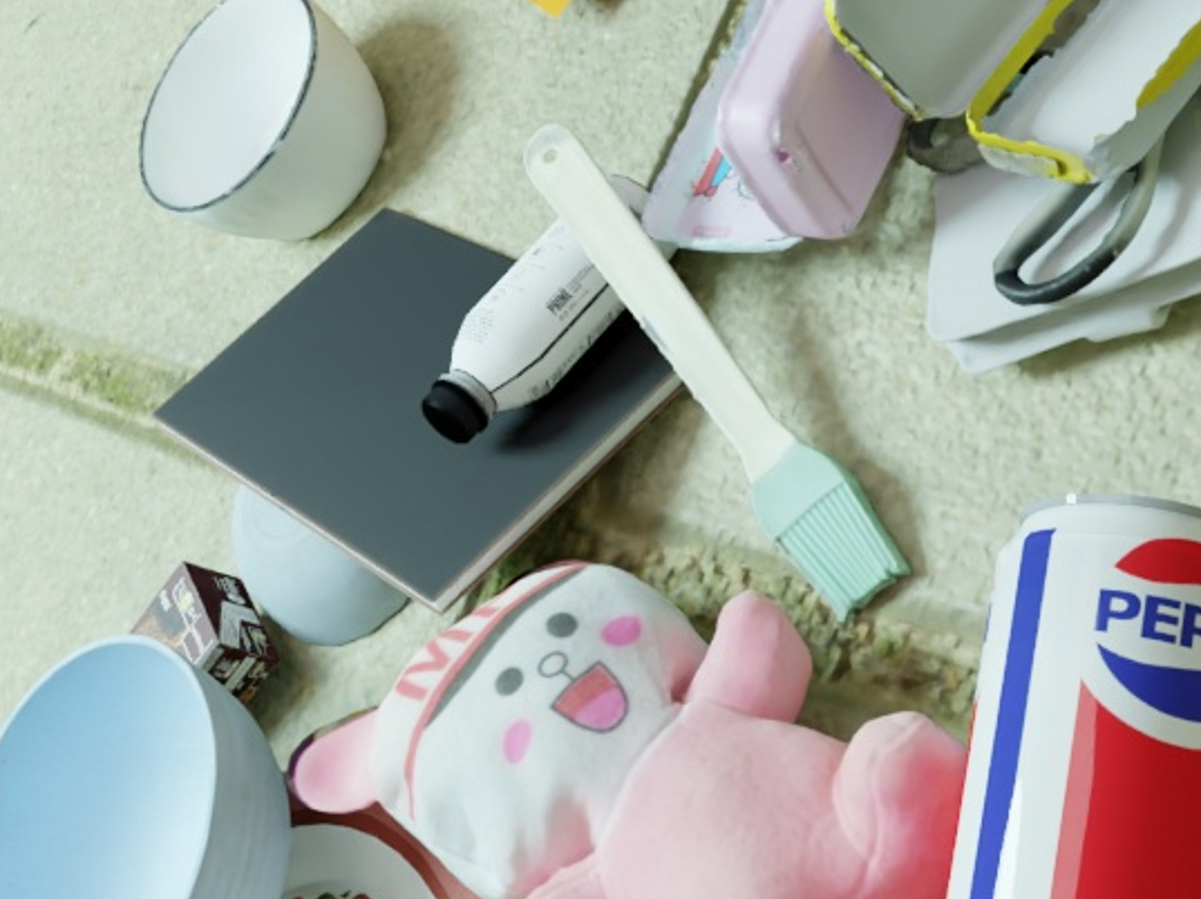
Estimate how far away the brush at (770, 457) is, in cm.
70.2
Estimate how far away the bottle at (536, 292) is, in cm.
75.2
